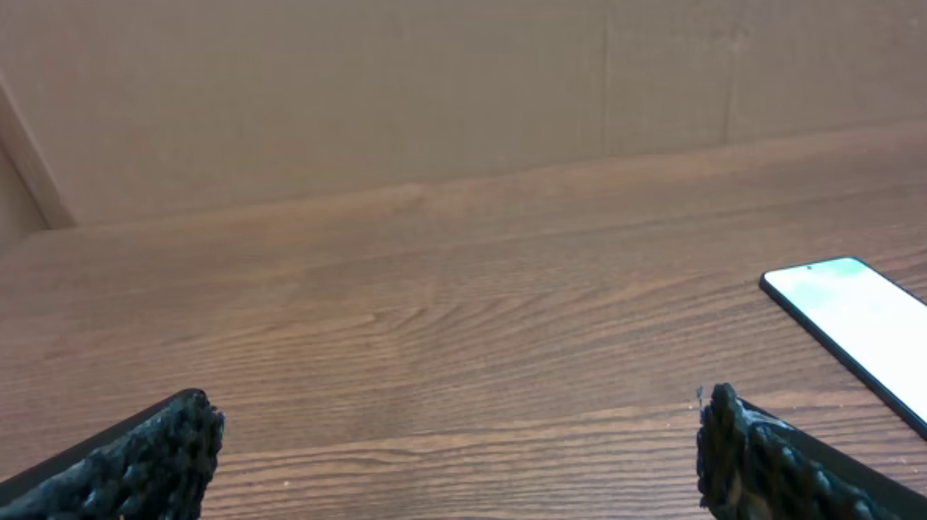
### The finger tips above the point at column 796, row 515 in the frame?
yes

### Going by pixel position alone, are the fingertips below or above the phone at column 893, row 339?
below

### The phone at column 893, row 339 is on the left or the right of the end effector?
right

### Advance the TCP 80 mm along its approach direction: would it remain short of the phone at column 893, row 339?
yes

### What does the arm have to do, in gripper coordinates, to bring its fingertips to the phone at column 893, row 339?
260 mm right, 118 mm down and 178 mm forward

